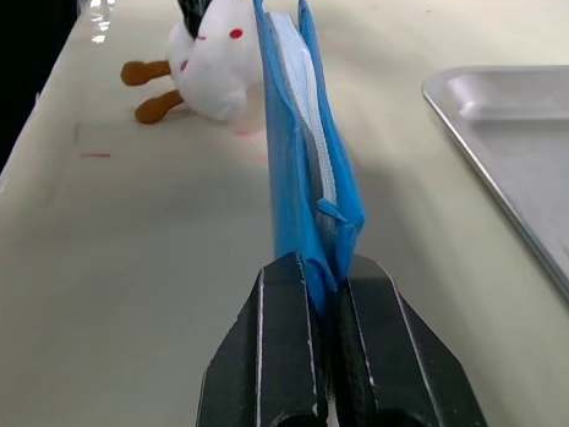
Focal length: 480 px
How much is the distance from the spot at (395, 250) to the spot at (543, 295), in mm?
Answer: ~54mm.
the spot at (249, 111) further from lens than the spot at (395, 250)
Answer: Yes.
Which lies at the greater depth: the spot at (97, 11) or the spot at (412, 271)?
Answer: The spot at (97, 11).
Estimate depth: the spot at (543, 295). [mm]
Answer: ~172mm.
